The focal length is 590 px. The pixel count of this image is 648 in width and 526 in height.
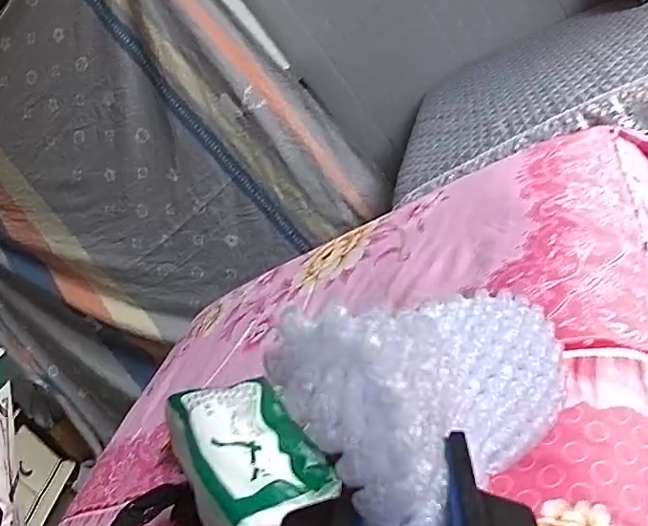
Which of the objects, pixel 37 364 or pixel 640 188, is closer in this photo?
pixel 640 188

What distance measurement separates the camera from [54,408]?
246.5cm

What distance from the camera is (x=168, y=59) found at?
62.99 inches

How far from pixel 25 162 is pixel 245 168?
84.0cm

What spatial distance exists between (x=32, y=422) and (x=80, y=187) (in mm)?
1368

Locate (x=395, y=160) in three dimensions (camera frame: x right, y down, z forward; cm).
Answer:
(26.2, -38.6, 216.8)

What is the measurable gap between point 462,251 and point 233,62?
4.084 ft

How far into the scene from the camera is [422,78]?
200.7 centimetres

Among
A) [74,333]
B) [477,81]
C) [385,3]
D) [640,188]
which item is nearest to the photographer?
[640,188]

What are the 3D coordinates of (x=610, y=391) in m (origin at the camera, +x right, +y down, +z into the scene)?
(0.174, 0.077, 0.323)

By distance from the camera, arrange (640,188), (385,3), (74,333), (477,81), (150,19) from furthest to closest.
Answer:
(74,333) → (385,3) → (477,81) → (150,19) → (640,188)

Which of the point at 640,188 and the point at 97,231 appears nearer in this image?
the point at 640,188

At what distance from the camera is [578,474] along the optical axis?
279 mm

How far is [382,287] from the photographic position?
0.62m

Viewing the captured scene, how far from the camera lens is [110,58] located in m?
1.63

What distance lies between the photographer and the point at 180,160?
5.755 feet

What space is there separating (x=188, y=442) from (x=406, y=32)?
1.86 metres

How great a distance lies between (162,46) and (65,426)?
1802 mm

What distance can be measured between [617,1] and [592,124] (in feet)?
3.04

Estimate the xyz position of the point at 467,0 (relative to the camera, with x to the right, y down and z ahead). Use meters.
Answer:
(0.464, -0.912, 1.837)

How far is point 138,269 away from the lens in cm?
198.0

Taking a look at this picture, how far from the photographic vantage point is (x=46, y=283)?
209.6cm

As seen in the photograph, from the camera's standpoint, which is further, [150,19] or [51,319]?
[51,319]
